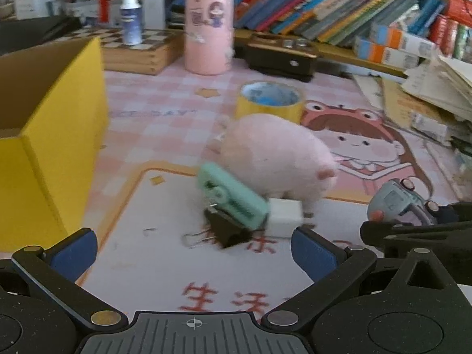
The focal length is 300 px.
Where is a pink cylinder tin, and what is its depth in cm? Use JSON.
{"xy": [209, 26], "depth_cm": 46.2}
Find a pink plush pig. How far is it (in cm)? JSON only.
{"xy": [274, 159], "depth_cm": 23.6}
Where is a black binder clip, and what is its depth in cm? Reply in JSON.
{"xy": [224, 228], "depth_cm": 23.7}
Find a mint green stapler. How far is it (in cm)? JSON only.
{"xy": [232, 198], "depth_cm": 23.5}
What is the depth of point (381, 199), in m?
0.20
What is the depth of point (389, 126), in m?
0.40
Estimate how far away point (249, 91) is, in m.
0.40
